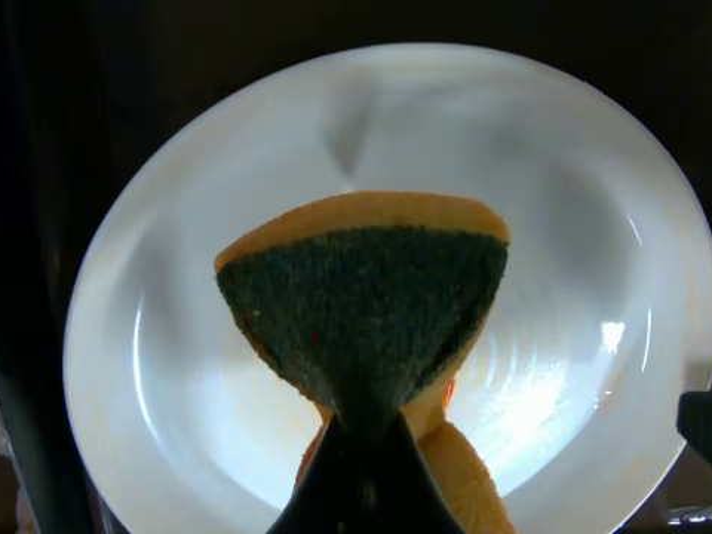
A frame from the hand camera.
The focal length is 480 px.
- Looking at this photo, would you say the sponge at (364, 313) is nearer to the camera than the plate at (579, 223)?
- Yes
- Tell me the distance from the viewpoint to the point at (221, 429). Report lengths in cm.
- Close to 15.0 centimeters.
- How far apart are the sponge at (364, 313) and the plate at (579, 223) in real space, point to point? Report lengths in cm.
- About 9.1 centimeters.
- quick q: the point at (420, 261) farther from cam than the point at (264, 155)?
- No
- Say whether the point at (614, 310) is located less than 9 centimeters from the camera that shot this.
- No
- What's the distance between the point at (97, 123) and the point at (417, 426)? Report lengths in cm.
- They're about 10.6 centimeters apart.
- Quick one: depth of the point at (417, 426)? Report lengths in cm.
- The camera is 9.8 centimeters from the point at (417, 426).
